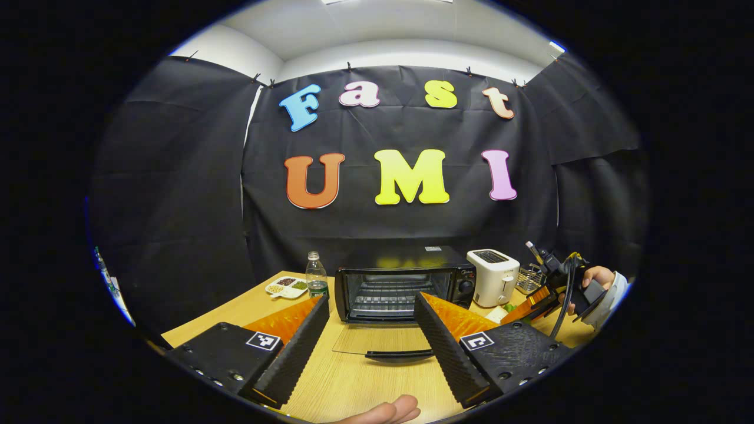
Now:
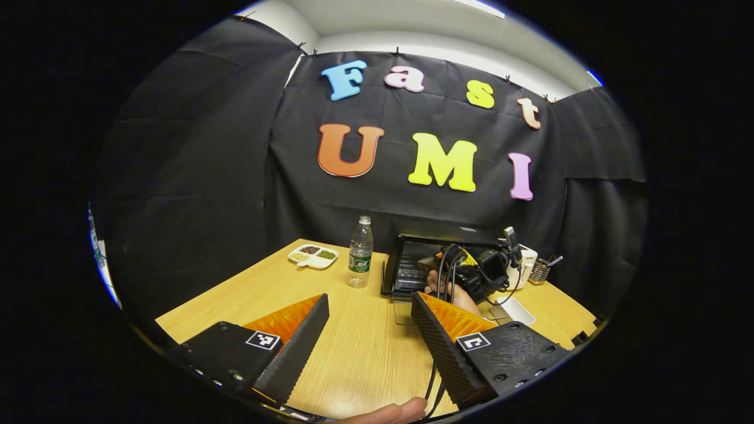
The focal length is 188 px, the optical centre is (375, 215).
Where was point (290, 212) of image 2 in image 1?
[272, 247]
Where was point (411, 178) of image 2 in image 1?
[378, 199]
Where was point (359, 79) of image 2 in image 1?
[315, 104]
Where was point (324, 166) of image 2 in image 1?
[293, 200]
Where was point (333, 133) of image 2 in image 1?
[297, 167]
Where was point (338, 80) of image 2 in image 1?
[295, 110]
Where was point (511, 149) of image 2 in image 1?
[484, 147]
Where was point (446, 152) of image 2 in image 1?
[412, 165]
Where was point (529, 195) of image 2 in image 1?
[512, 194]
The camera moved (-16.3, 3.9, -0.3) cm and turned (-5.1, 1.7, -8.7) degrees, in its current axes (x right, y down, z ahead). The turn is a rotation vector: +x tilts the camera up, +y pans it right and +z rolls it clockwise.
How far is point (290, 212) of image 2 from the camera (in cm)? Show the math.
In image 1: (272, 247)
Lens distortion: too large to triangulate
Depth ≈ 86.8 cm
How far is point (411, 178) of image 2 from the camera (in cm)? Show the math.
In image 1: (378, 199)
Lens distortion: small
With the camera's turn undone = (378, 199) rotated by (5.1, -1.7, 8.7) degrees = (376, 182)
Parallax in x = 376 − 411 = -35 px
Pixels from centre = 376 − 375 = 1 px
Depth = (focal length × move right − pixels from centre × move ahead) / parallax = (188 × (-16.3) − 1 × (-0.3)) / (-35) = (-3064.4 − (-0.3)) / (-35) = -3064.1 / (-35) = 87.5 cm
